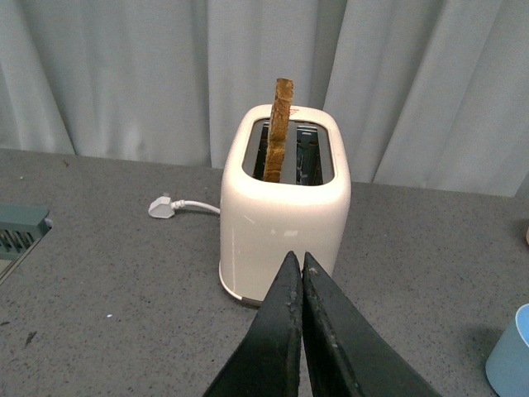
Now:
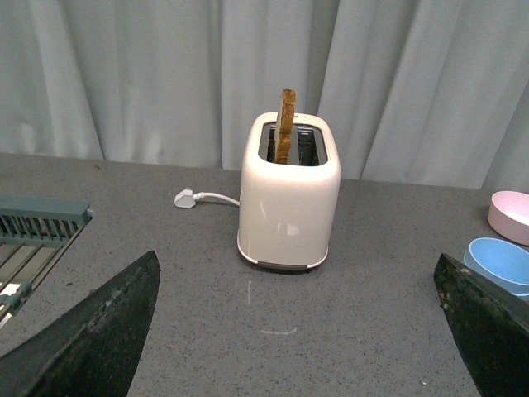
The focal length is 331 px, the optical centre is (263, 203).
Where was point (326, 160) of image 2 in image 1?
[331, 176]
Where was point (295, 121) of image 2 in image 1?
[294, 119]
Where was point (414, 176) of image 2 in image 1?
[436, 181]
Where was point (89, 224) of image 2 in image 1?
[44, 238]
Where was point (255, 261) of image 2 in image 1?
[240, 297]
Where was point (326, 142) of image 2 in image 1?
[333, 148]
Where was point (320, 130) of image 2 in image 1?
[325, 129]
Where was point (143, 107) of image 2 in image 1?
[117, 95]
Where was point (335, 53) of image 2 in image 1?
[348, 31]
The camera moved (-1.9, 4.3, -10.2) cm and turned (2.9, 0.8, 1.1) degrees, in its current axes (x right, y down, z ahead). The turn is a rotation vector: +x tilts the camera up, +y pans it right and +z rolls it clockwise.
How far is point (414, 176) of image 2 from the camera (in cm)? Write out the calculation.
Same point in image 1: (436, 181)
Lens distortion: small
Corrected for the turn = (436, 181) rotated by (-2.9, -0.8, -1.1) degrees = (429, 195)
Parallax in y = 195 - 176 = 19 px
Pixels from centre = 195 - 203 = -8 px
Depth = (focal length × move down - pixels from centre × move ahead) / parallax = (331 × 4.3 - (-8) × (-10.2)) / 19 = (1423.3 - 81.6) / 19 = 1341.7 / 19 = 70.6 cm
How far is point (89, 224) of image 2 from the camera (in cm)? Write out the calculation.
Same point in image 1: (44, 238)
Lens distortion: small
Corrected for the turn = (44, 238) rotated by (-2.9, -0.8, -1.1) degrees = (37, 260)
Parallax in x = 37 - 89 = -52 px
Pixels from centre = 37 - 263 = -226 px
Depth = (focal length × move right - pixels from centre × move ahead) / parallax = (331 × (-1.9) - (-226) × (-10.2)) / (-52) = (-628.9 - 2305.2) / (-52) = -2934.1 / (-52) = 56.4 cm
